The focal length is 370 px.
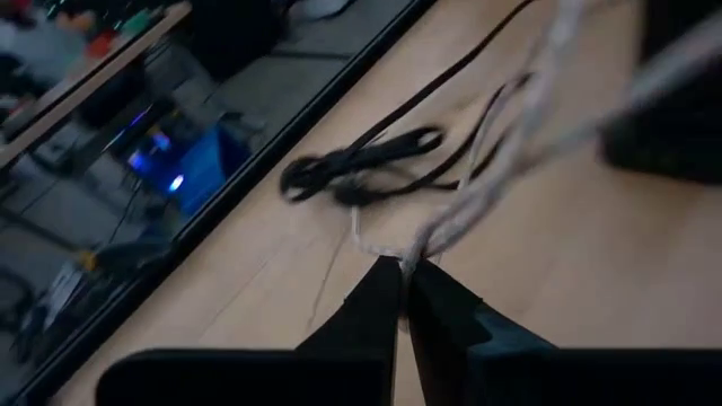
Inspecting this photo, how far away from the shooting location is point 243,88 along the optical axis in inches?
119.50

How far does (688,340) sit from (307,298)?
0.223m

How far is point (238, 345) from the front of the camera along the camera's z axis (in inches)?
10.87

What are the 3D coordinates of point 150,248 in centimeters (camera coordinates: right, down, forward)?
(-21.7, 4.3, 37.0)

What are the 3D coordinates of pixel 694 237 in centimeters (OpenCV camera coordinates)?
(17.8, 1.6, 19.5)

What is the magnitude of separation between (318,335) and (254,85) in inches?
126.26

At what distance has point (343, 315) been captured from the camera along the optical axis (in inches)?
2.70

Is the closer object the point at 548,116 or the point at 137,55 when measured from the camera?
the point at 548,116

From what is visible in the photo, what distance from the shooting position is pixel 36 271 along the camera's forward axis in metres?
2.120

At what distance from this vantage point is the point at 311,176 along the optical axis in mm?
309

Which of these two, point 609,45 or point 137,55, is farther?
point 137,55

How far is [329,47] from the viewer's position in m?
2.743

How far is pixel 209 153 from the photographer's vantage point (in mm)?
1404

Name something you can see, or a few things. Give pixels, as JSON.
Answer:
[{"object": "thin white cable", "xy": [498, 182]}]

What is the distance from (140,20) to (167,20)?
6.46 inches

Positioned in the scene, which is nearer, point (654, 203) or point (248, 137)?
point (654, 203)

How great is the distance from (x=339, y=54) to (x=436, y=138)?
252.3 cm

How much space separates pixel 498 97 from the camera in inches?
12.89
